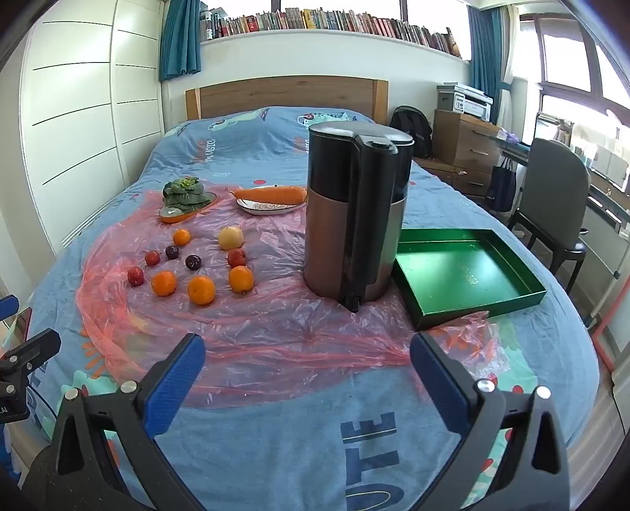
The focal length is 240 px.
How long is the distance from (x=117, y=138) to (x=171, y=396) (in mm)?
1687

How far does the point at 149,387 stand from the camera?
0.064 meters

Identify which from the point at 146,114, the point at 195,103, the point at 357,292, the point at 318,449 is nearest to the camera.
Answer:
the point at 318,449

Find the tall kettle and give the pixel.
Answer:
(356, 212)

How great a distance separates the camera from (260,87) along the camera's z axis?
4.658 ft

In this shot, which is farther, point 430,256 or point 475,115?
point 475,115

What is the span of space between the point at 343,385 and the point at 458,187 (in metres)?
1.873

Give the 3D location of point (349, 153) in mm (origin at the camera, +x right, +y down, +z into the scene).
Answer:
(42, -112, 225)

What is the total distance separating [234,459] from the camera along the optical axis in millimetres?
171

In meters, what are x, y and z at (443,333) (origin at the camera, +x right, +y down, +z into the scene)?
(0.175, 0.090, 0.268)

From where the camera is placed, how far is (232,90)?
1419 millimetres

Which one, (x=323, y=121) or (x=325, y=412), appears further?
(x=323, y=121)

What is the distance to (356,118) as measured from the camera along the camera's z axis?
1.299m

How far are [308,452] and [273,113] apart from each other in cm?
146.0

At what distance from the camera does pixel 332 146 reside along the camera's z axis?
231 mm

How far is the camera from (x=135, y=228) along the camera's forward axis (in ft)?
1.696

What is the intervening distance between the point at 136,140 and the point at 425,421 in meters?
1.959

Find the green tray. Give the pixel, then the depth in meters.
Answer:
[468,271], 0.387 meters

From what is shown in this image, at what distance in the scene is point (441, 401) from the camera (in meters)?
0.072

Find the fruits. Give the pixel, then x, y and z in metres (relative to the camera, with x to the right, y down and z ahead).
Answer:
(201, 289), at (-0.158, 0.037, 0.333)
